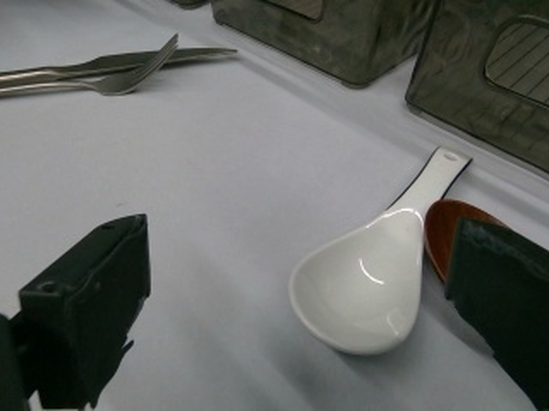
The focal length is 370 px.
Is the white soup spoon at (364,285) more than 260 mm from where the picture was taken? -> no
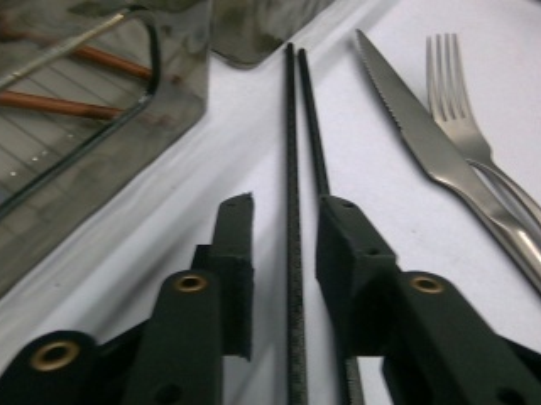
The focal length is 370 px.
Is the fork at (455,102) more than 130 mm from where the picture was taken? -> yes
